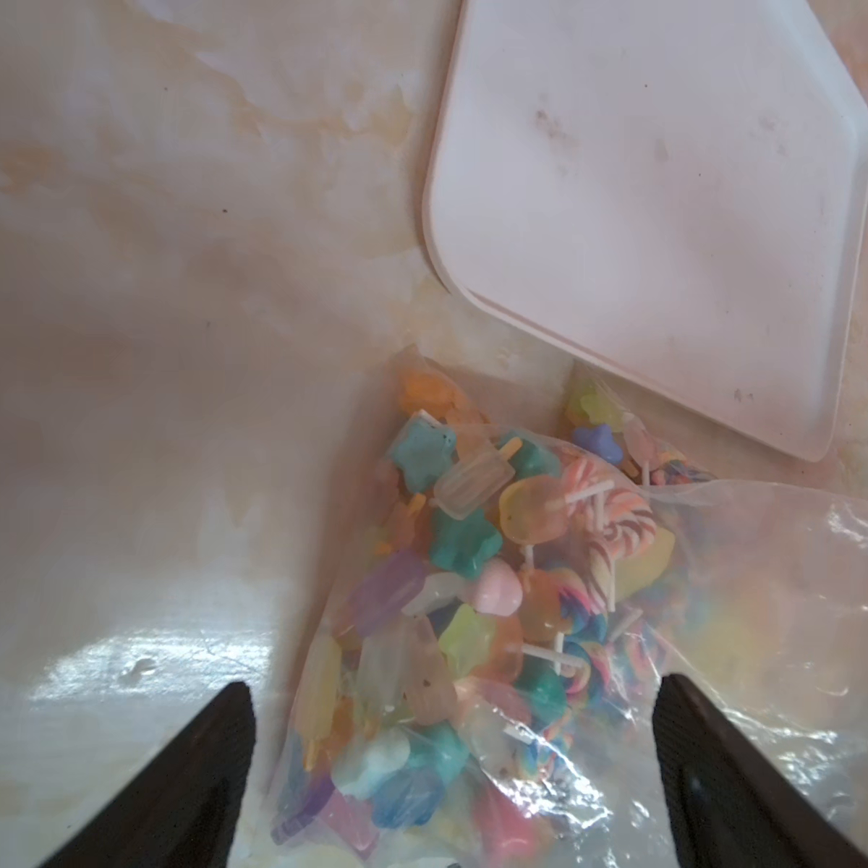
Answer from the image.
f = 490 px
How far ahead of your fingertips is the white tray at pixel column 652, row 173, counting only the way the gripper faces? The approach-axis offset between the TCP and the white tray at pixel column 652, row 173 is 224 mm.
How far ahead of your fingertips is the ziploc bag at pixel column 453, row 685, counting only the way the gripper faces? The approach-axis offset between the TCP and the ziploc bag at pixel column 453, row 685 is 36 mm.
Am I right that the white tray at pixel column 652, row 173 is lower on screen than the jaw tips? No.
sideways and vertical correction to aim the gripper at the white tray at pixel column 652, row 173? In the plane perpendicular to the gripper's axis, the tool must move to align with the white tray at pixel column 652, row 173 by 109 mm right and 84 mm up.
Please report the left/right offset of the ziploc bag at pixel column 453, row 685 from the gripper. Lining my fingers up with the ziploc bag at pixel column 453, row 685 takes a sideways move of 2 mm right.
